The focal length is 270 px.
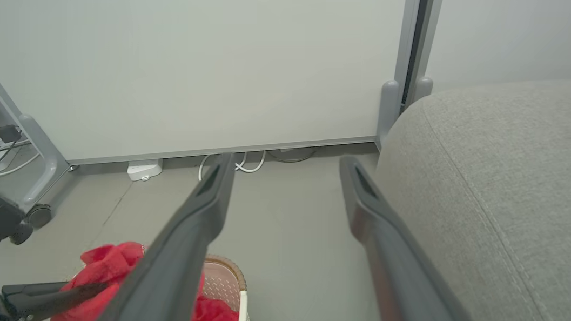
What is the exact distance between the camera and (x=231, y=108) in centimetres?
65.7

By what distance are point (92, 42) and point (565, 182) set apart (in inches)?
30.68

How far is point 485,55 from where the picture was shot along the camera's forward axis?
56.3 cm

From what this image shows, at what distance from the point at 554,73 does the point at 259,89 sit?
28.18 inches

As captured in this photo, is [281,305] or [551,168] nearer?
[551,168]

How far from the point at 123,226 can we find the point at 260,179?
363mm

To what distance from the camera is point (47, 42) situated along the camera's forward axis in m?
0.54

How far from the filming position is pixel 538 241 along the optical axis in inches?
7.06

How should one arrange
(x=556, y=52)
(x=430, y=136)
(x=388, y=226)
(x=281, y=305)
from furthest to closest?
1. (x=556, y=52)
2. (x=281, y=305)
3. (x=430, y=136)
4. (x=388, y=226)

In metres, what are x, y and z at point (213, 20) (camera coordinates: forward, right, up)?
(0.519, -0.147, 0.285)

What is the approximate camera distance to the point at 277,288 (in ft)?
1.71

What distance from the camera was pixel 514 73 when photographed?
58.9 cm

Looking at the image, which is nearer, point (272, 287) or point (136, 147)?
point (272, 287)

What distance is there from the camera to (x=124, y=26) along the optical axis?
525 millimetres

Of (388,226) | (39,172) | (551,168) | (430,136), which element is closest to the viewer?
(388,226)

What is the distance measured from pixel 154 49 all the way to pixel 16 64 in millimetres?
340

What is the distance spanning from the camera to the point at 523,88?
12.61 inches

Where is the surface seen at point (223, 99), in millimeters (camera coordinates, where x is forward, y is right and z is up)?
(640, -153, 149)

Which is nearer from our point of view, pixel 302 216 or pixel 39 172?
pixel 302 216

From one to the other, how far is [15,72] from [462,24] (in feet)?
3.32

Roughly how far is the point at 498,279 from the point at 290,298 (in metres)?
0.39

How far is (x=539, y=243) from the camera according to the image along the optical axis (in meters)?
0.18

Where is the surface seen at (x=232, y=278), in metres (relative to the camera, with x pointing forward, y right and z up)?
(0.409, -0.082, -0.179)
